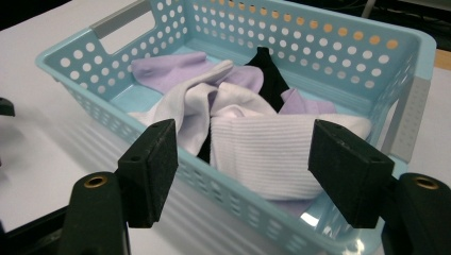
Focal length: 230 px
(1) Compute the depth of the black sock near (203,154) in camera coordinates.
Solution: 21.2cm.
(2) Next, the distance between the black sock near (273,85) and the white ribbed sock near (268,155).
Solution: 9.0cm.
